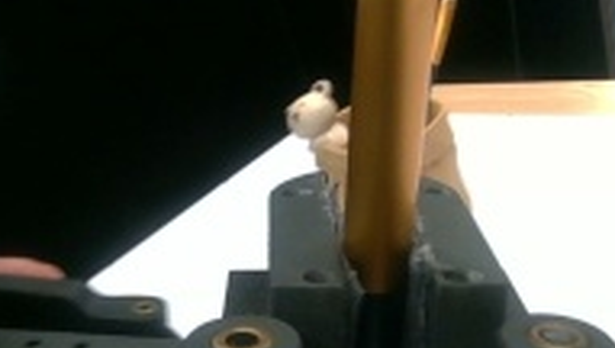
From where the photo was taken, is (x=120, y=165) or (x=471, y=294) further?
(x=120, y=165)

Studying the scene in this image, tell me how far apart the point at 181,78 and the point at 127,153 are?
163 mm

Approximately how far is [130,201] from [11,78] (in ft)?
0.917

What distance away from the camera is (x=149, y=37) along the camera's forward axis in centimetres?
121.9

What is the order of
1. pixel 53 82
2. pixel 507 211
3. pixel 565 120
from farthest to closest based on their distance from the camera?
pixel 53 82 → pixel 565 120 → pixel 507 211

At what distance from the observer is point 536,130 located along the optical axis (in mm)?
489

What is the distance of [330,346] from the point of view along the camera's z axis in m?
0.081

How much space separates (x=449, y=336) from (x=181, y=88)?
4.003ft

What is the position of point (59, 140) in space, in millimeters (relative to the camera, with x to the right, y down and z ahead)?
(-405, -53, 1157)

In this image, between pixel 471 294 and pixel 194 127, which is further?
pixel 194 127

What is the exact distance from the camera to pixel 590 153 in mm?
438

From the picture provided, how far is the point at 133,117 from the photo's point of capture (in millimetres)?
1223

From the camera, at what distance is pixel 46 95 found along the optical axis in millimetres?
1137

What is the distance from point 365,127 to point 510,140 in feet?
1.391

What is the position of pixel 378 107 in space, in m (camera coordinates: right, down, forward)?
(0.009, -0.008, 0.086)

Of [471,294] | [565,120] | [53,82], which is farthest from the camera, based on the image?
[53,82]

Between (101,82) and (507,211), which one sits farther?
(101,82)

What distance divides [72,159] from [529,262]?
96.0cm

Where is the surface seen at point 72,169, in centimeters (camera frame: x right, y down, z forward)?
(-39.2, -0.6, 117.5)

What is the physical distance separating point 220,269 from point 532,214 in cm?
20.1

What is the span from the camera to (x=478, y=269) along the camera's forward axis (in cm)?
8.2

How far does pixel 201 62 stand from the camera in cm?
127.7

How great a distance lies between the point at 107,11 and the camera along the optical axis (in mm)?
1175
